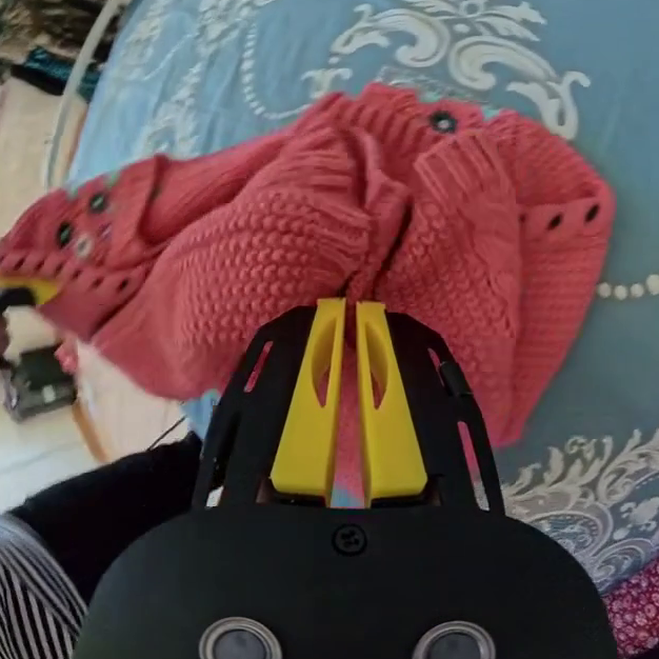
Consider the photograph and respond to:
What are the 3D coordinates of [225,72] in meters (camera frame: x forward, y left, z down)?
(0.277, 0.141, -0.326)

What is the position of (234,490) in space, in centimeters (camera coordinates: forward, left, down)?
(6.0, 2.2, 3.7)

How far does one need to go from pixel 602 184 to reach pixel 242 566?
25.5 centimetres

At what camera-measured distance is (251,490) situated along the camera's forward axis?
0.061m

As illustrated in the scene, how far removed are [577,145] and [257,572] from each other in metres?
0.275

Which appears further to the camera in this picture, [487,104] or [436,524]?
[487,104]

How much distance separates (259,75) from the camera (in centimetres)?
25.4

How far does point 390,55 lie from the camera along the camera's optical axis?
0.613 feet

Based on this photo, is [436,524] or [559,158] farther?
[559,158]

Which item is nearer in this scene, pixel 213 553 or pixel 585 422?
pixel 213 553

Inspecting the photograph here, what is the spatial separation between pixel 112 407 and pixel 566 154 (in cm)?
292.7

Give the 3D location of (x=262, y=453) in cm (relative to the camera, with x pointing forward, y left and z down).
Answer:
(6.7, 1.6, 3.0)

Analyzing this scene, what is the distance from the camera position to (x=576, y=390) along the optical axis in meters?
0.169

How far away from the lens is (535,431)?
0.189 metres

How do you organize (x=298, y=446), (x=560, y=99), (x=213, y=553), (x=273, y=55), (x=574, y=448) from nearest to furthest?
1. (x=213, y=553)
2. (x=298, y=446)
3. (x=560, y=99)
4. (x=574, y=448)
5. (x=273, y=55)

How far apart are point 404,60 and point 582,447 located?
1.172ft

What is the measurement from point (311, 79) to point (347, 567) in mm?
344

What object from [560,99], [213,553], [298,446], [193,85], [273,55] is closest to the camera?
[213,553]

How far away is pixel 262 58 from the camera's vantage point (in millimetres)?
248

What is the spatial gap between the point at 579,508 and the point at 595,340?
0.508 ft

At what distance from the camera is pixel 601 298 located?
151mm

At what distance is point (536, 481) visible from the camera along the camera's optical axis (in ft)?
0.627

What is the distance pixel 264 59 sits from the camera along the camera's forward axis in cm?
24.7
